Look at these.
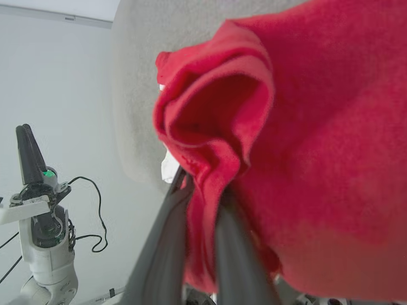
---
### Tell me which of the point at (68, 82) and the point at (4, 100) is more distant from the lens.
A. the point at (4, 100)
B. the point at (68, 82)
B.

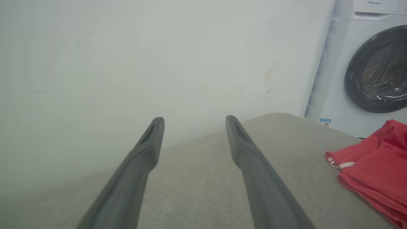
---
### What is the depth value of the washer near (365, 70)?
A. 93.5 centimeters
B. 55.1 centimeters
A.

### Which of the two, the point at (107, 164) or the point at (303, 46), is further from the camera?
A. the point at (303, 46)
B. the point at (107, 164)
A.

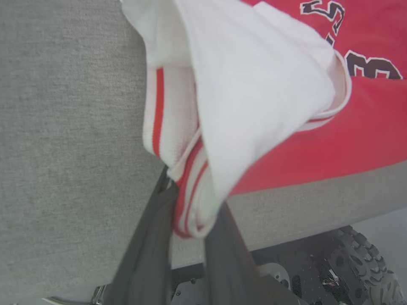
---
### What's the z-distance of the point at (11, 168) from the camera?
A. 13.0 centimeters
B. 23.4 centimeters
A.

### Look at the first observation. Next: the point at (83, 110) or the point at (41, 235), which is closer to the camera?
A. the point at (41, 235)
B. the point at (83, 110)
A.

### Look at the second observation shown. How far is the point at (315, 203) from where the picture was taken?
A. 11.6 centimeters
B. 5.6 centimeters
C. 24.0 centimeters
C.

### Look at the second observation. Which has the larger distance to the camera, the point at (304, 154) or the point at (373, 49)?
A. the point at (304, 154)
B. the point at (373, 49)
B.

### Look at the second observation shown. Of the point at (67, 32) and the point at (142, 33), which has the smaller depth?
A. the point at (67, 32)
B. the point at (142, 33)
A.

